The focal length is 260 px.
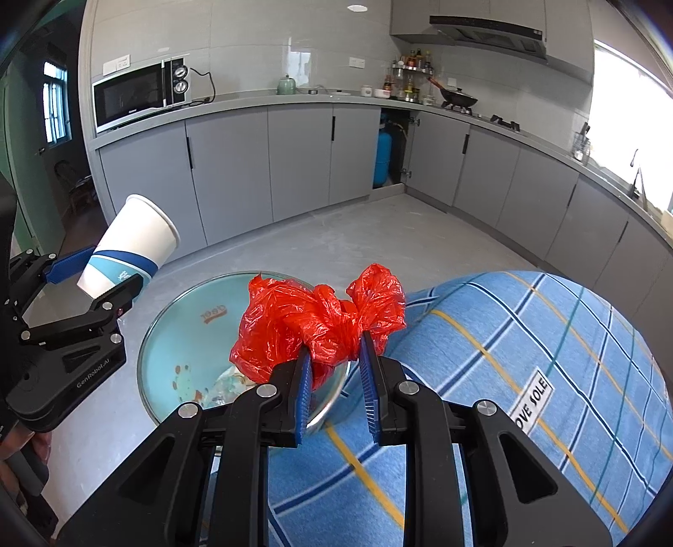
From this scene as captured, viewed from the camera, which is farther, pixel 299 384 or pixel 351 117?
pixel 351 117

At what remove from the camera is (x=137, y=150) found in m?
0.736

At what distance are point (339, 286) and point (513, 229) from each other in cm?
130.3

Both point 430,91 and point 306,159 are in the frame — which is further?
point 430,91

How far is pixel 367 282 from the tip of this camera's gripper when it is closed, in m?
0.039

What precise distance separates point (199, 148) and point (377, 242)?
3.510 feet

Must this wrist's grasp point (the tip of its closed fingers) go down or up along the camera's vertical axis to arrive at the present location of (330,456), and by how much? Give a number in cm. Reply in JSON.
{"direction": "down", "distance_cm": 9.7}

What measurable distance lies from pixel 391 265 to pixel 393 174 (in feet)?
3.556

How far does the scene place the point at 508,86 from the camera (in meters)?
1.331

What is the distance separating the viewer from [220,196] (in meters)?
1.133

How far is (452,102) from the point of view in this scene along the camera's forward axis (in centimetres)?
153.3

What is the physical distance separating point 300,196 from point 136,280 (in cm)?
137.6

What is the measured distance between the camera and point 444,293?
301 millimetres

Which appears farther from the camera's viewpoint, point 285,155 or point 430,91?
point 430,91

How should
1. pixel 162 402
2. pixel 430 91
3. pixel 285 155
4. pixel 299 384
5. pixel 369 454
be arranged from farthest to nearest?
pixel 430 91
pixel 285 155
pixel 162 402
pixel 369 454
pixel 299 384

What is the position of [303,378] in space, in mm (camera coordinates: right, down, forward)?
(-10, 35, 84)

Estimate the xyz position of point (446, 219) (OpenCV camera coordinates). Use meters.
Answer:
(0.854, -0.424, 1.788)

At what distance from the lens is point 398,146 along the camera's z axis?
74.26 inches

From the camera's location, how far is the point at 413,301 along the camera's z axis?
39.8 centimetres

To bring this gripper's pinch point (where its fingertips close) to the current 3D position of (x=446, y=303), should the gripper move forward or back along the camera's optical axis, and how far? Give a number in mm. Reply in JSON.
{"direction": "forward", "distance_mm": 140}

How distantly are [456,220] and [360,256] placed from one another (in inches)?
37.57

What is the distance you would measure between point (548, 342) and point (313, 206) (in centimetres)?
147.8

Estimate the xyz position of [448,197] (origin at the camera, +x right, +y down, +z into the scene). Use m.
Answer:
(0.887, -0.602, 1.794)

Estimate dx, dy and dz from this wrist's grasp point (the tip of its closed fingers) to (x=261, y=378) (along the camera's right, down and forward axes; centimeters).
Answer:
(-3.7, 1.5, -0.9)

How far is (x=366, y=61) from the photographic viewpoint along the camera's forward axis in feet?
5.458

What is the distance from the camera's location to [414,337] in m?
0.237

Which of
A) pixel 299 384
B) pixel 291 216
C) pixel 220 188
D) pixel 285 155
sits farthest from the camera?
pixel 291 216
